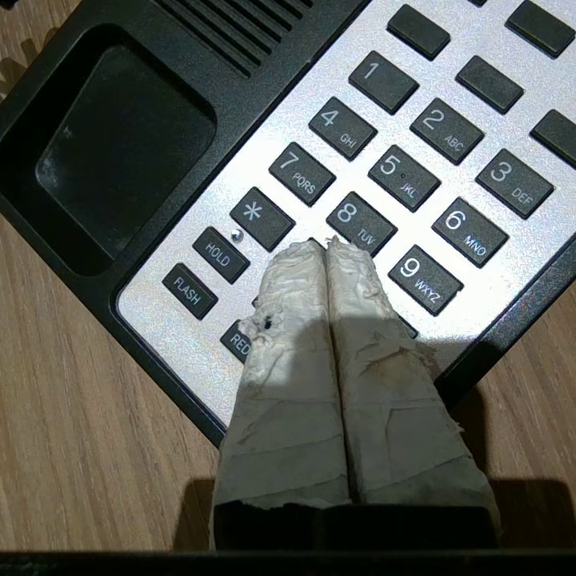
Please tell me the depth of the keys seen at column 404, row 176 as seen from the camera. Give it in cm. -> 12.3
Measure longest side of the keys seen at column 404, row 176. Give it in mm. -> 15
